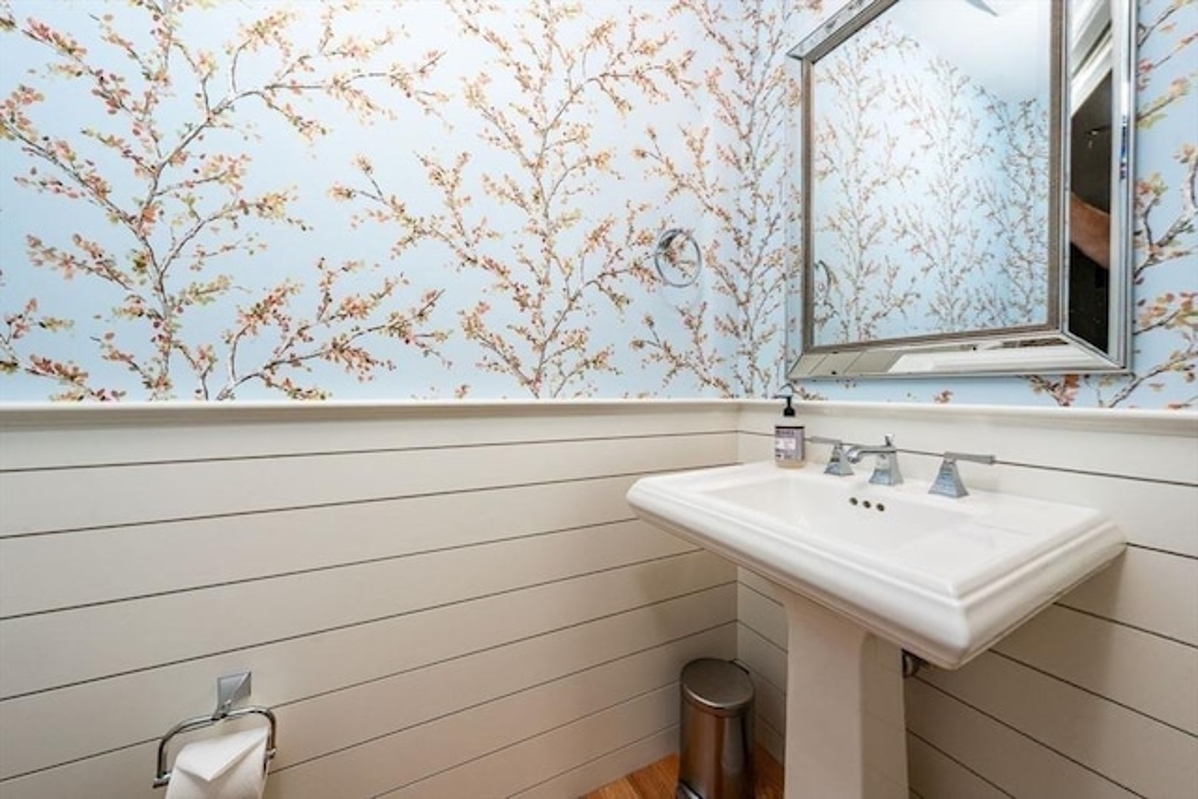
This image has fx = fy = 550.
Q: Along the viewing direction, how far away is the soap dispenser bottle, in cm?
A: 136
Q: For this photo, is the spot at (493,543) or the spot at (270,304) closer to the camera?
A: spot at (270,304)
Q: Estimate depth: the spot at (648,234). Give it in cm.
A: 148
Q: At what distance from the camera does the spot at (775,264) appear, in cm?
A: 153
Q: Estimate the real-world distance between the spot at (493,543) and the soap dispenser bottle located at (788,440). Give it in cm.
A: 76
